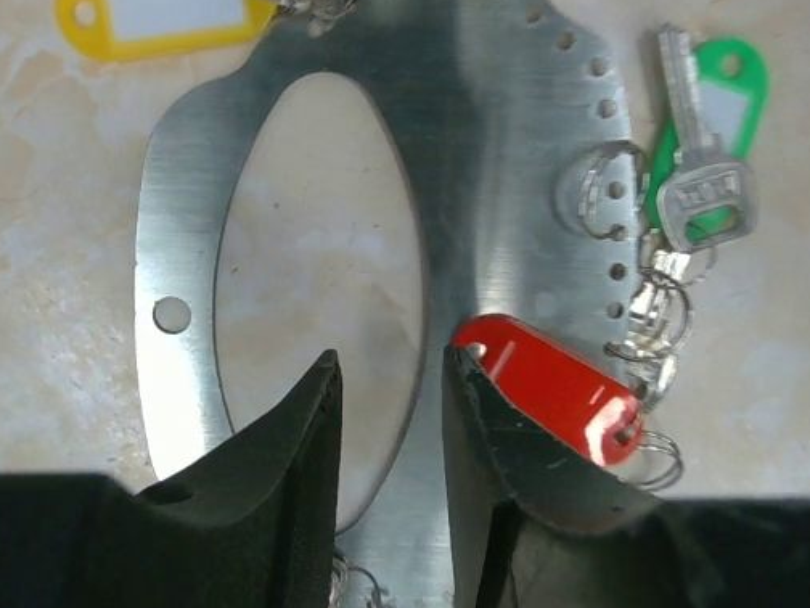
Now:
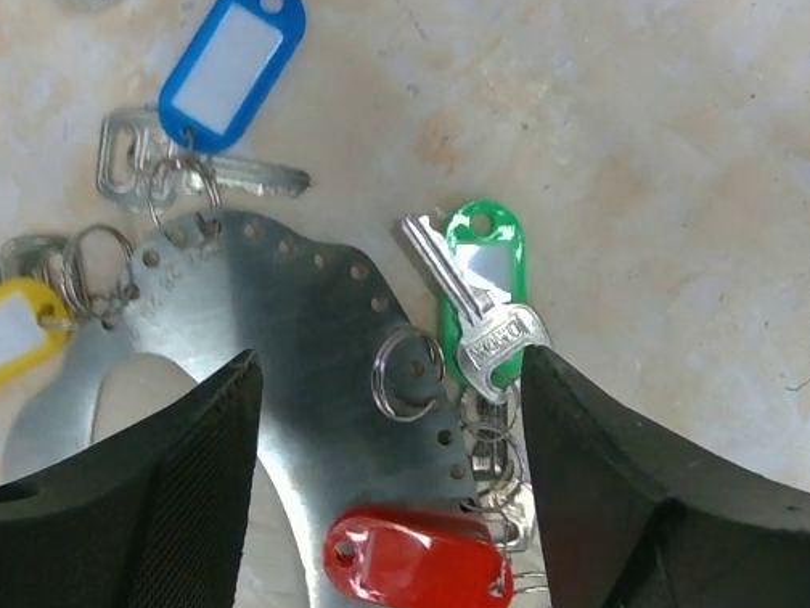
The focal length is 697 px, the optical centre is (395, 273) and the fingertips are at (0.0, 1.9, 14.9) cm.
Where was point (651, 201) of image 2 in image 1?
out of view
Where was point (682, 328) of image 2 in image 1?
out of view
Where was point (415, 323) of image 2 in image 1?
[632, 140]
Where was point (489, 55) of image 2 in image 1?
out of view
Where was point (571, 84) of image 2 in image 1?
out of view
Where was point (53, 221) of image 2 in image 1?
out of view
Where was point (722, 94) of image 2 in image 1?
out of view
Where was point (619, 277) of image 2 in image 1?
out of view
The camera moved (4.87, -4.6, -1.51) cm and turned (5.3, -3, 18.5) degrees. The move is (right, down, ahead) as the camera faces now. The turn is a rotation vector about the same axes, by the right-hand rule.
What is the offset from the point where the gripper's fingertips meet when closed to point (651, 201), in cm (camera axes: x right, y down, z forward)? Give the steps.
Match in image 1: out of view, so can't triangulate
Depth by eye: about 18.3 cm
Right of the camera = (x - centre x) * depth / focal length = (651 - 395) * 18.3 / 697 = 6.7 cm
Down from the camera = (y - centre y) * depth / focal length = (201 - 273) * 18.3 / 697 = -1.9 cm
From the fingertips = (right, down, depth) - fingertips = (6.7, -1.9, 18.3) - (0.0, 1.9, 14.9) = (6.7, -3.8, 3.4) cm
Between the fingers? no
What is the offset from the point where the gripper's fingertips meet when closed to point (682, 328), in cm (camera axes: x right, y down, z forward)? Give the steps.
Match in image 1: out of view, so can't triangulate
Depth by eye: about 18.6 cm
Right of the camera = (x - centre x) * depth / focal length = (682 - 395) * 18.6 / 697 = 7.7 cm
Down from the camera = (y - centre y) * depth / focal length = (328 - 273) * 18.6 / 697 = 1.5 cm
From the fingertips = (right, down, depth) - fingertips = (7.7, 1.5, 18.6) - (0.0, 1.9, 14.9) = (7.7, -0.4, 3.7) cm
Between the fingers? no
